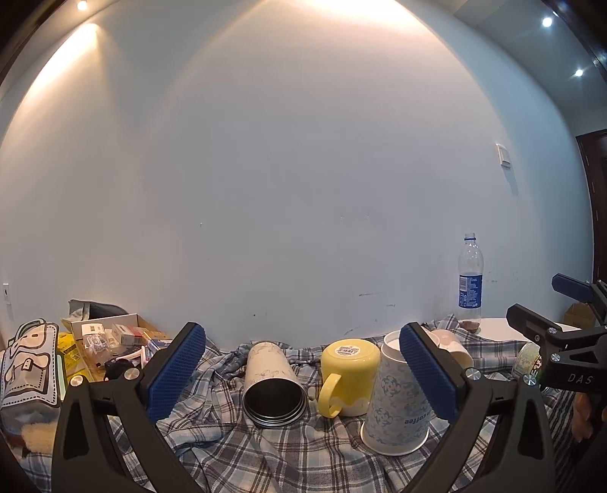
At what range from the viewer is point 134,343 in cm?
33.3

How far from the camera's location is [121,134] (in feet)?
1.34

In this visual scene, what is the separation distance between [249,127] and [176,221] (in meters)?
0.27

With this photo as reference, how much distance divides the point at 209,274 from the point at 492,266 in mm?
851

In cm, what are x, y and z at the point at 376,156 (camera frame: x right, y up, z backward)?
(18.1, 24.4, -51.5)

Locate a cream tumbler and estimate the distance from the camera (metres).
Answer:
[271,387], 0.280 metres

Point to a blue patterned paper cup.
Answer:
[398,401]

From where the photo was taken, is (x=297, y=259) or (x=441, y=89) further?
(x=441, y=89)

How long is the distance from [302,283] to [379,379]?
0.32m

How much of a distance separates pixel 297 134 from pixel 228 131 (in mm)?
158

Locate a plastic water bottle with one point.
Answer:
(469, 282)

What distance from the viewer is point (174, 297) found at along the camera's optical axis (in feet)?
1.49

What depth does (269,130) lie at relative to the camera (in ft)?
1.55

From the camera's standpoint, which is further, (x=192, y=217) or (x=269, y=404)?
(x=192, y=217)

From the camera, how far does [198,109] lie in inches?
17.41

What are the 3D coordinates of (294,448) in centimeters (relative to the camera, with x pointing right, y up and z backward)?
(-1.0, -22.7, -20.6)

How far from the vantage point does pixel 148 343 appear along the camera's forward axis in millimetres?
307

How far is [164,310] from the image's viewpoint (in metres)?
0.45

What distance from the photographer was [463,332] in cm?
38.0

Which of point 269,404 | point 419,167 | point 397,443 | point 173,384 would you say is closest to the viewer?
point 173,384

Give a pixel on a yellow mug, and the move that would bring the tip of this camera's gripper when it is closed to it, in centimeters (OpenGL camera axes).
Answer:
(349, 375), offset (5.8, -11.3, -12.6)
